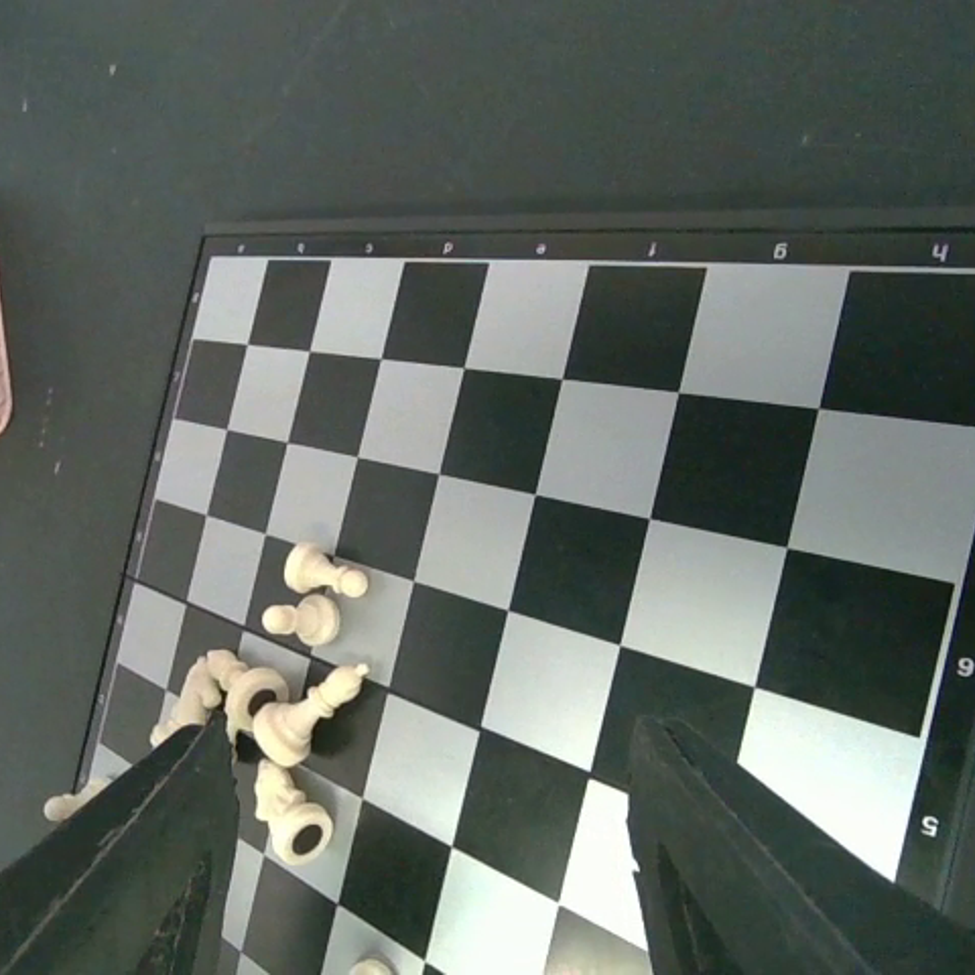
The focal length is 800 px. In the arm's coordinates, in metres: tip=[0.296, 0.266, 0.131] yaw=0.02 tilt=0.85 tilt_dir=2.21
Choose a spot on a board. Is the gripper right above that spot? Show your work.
Board: pixel (703, 478)
Going straight down, the gripper lands at: (686, 712)
Offset right in the picture: about 0.008 m
Offset up in the picture: about 0.054 m
Picture right, in the arm's axes = (cos(yaw), sin(yaw)) = (cos(0.02), sin(0.02)) = (1.000, 0.020)
Picture up, in the arm's axes = (-sin(yaw), cos(yaw)) = (-0.020, 1.000)
Move = offset right * picture right + offset up * picture up = 0.008 * (1.000, 0.020) + 0.054 * (-0.020, 1.000) = (0.007, 0.054) m
Target = tip + move = (0.296, 0.266) + (0.007, 0.054) = (0.303, 0.320) m
Length of the move = sqrt(0.007^2 + 0.054^2) = 0.054 m
Lined up (within 0.02 m)? 0.054 >= 0.02, so no
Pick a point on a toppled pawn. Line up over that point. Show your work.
Toppled pawn: pixel (309, 569)
Going straight down, the gripper lands at: (686, 712)
Offset right in the picture: about -0.104 m
Offset up in the picture: about 0.038 m
Picture right, in the arm's axes = (cos(yaw), sin(yaw)) = (cos(0.02), sin(0.02)) = (1.000, 0.020)
Picture up, in the arm's axes = (-sin(yaw), cos(yaw)) = (-0.020, 1.000)
Move = offset right * picture right + offset up * picture up = -0.104 * (1.000, 0.020) + 0.038 * (-0.020, 1.000) = (-0.105, 0.036) m
Target = tip + move = (0.296, 0.266) + (-0.105, 0.036) = (0.191, 0.302) m
Length of the move = sqrt((-0.105)^2 + 0.036^2) = 0.111 m
Lined up before moving (within 0.02 m)? 0.111 >= 0.02, so no
